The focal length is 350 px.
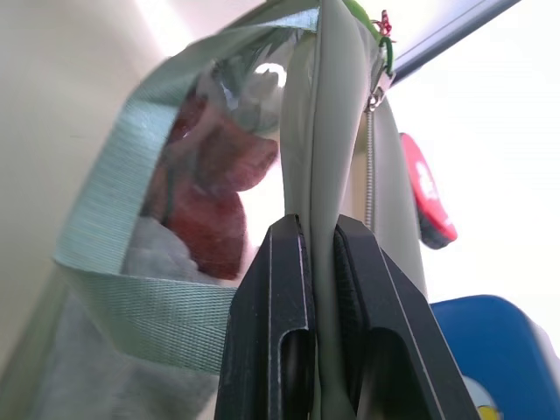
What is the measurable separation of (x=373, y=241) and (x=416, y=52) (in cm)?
110.7

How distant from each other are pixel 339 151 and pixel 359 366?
5.2 cm

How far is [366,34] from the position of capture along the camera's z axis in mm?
118

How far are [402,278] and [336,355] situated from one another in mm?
19

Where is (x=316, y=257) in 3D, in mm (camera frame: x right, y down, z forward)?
(9, 10, 76)

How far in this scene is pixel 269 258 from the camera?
0.226 feet

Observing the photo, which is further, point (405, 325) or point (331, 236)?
point (331, 236)

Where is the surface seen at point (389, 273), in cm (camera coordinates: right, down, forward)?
(2.2, 1.2, 6.7)

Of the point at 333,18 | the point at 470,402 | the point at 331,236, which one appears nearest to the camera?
the point at 470,402

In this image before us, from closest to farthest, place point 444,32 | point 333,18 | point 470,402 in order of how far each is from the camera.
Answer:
1. point 470,402
2. point 333,18
3. point 444,32

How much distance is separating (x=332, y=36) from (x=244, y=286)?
0.08 meters

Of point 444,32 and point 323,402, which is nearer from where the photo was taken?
point 323,402

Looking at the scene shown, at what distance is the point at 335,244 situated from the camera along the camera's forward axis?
0.08 metres

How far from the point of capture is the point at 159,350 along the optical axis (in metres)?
0.09

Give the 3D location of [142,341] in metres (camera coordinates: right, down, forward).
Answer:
(-0.037, 0.036, 0.094)

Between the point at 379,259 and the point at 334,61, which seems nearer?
the point at 379,259

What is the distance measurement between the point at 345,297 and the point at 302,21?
9.4 cm

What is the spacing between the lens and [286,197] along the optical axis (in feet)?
0.31

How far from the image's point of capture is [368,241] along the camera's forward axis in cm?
7.4

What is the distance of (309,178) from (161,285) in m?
0.05

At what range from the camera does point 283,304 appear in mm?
60

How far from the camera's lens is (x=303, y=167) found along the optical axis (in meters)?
0.09

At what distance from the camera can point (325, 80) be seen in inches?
3.88
